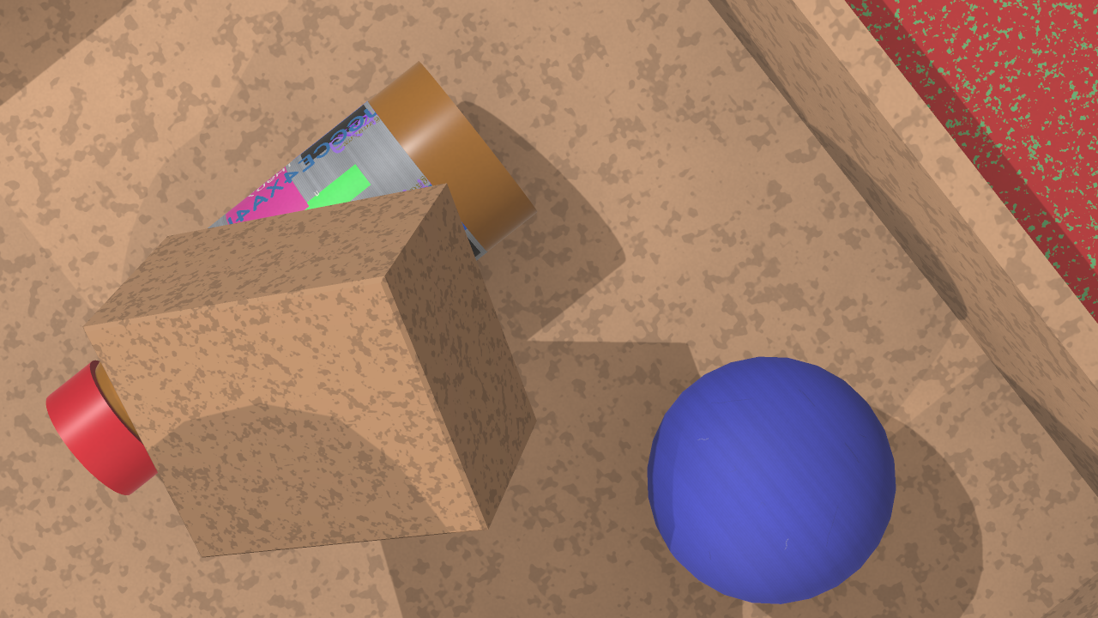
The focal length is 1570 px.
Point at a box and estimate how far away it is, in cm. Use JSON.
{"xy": [320, 376], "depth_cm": 29.6}
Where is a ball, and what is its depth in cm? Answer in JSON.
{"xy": [771, 480], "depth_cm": 33.6}
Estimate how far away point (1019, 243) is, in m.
0.318
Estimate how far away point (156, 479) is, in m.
0.392
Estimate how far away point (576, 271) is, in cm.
39.1
